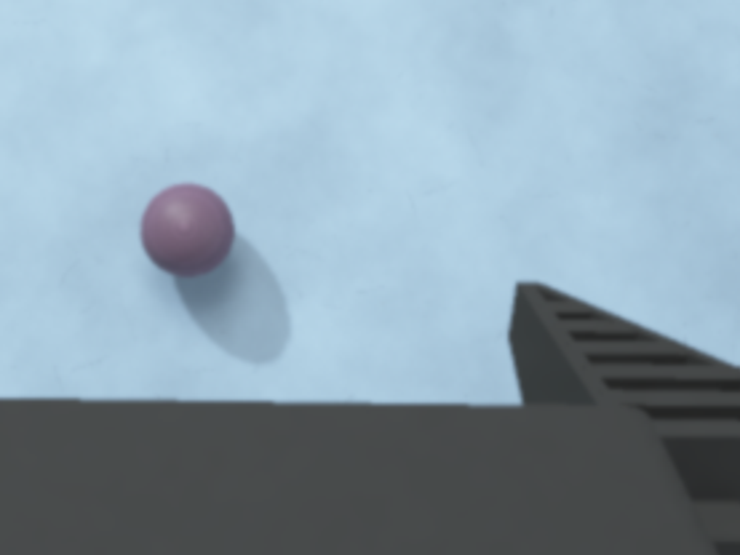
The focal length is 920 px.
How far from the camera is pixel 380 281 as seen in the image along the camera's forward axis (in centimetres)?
41.2

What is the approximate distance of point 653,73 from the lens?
1.414 feet

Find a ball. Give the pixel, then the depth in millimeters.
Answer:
(188,230), 362 millimeters

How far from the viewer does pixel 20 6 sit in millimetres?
392

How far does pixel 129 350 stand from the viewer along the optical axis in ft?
1.302
